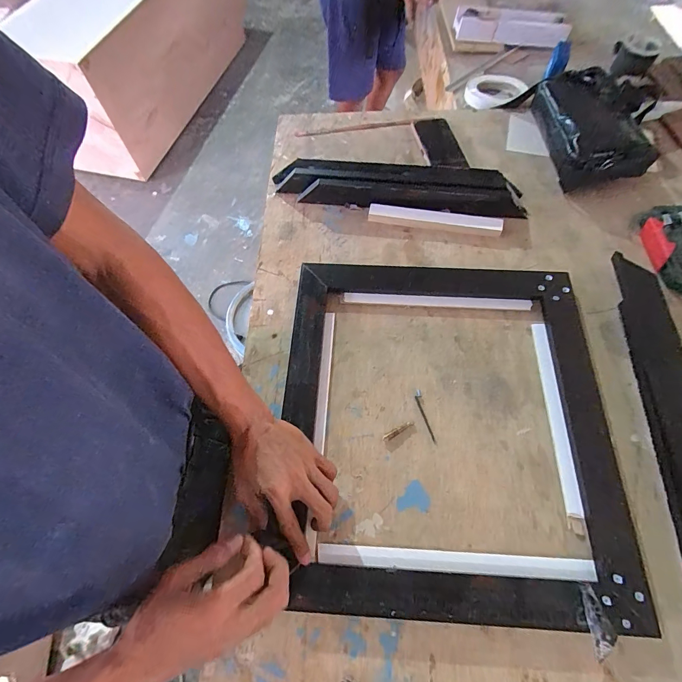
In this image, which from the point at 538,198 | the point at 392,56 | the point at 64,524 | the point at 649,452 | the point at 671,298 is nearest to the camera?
the point at 64,524

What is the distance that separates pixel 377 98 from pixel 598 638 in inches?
69.43

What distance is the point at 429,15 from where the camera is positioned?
0.94 metres

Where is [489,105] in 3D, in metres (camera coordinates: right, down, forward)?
(0.314, -0.499, 0.757)

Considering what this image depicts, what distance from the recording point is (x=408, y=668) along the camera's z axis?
37.5cm

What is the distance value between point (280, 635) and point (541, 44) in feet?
3.88

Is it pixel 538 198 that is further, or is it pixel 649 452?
pixel 538 198

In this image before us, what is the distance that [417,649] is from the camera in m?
0.38

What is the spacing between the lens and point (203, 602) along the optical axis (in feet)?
1.00

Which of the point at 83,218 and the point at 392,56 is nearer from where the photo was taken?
the point at 83,218

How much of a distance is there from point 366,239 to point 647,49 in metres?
0.64

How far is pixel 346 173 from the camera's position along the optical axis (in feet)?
2.04

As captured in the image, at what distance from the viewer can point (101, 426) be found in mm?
267

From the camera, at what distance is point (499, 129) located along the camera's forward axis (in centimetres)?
67.1

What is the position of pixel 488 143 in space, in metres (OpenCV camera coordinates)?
(0.282, -0.376, 0.681)

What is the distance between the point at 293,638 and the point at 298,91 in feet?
7.92

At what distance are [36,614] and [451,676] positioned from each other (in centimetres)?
38.8

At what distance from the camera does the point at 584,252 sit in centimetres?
57.4

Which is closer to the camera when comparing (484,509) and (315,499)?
(315,499)

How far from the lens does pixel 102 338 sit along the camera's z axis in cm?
27.6

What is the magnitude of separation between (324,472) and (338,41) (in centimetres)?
143.4

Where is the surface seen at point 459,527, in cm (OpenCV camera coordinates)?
(14.3, 22.4, 42.9)

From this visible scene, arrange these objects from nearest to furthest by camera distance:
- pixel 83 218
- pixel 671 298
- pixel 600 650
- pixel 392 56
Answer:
pixel 83 218 < pixel 600 650 < pixel 671 298 < pixel 392 56
